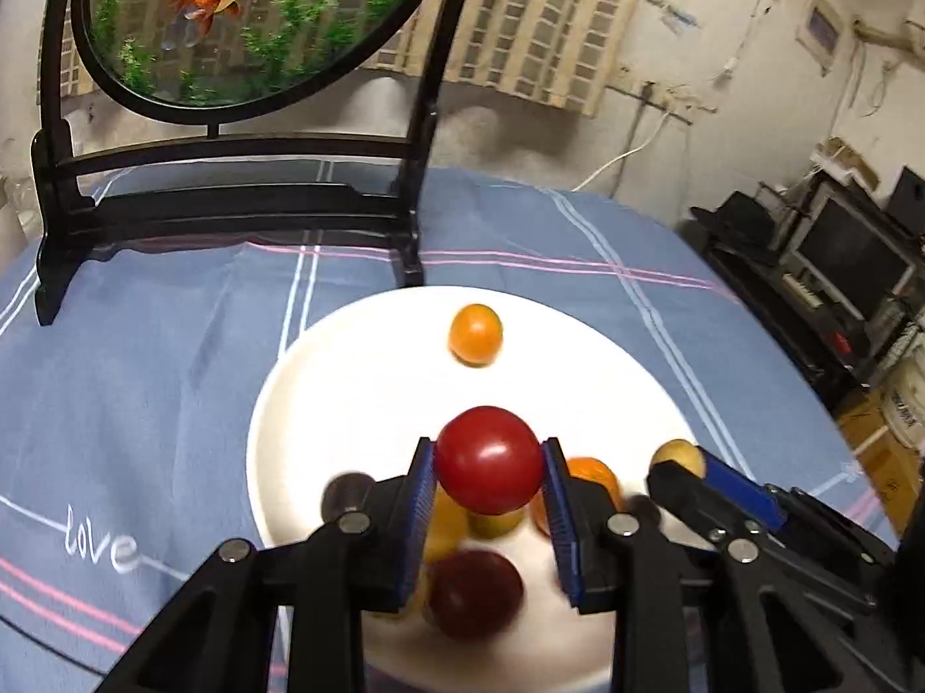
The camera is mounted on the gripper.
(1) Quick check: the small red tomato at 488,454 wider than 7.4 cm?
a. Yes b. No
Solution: b.
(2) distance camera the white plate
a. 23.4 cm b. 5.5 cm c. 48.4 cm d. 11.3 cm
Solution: a.
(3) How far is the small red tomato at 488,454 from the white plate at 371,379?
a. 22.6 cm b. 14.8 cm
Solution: b.
